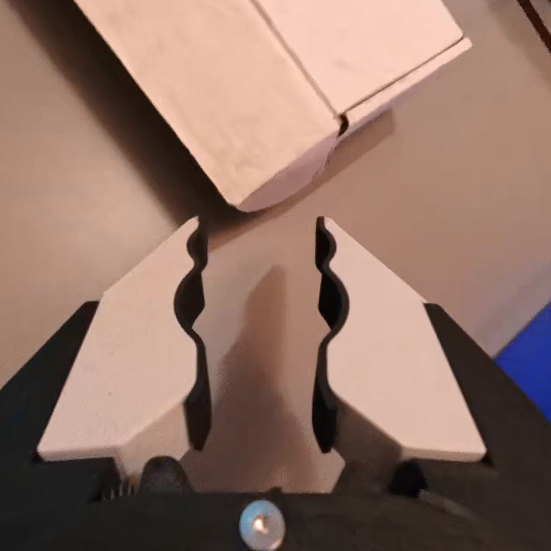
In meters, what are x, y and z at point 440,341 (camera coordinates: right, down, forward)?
(0.034, 0.014, 0.084)

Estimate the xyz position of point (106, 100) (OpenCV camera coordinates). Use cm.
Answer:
(-7.1, -7.3, 15.6)

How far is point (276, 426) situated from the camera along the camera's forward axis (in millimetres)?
164

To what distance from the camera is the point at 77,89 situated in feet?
0.498

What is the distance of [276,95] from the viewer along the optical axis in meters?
0.136

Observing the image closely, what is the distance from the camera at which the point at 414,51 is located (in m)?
0.167

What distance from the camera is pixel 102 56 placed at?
0.159 metres

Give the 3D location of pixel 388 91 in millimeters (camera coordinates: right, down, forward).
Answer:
(45, -74, 154)

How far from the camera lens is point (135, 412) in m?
0.068

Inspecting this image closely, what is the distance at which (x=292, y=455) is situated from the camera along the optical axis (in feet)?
0.542

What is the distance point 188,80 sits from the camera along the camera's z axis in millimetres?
132

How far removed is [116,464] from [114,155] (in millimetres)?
127

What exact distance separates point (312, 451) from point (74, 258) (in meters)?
0.124

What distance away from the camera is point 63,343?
0.080 m

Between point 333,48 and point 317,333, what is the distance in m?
0.119
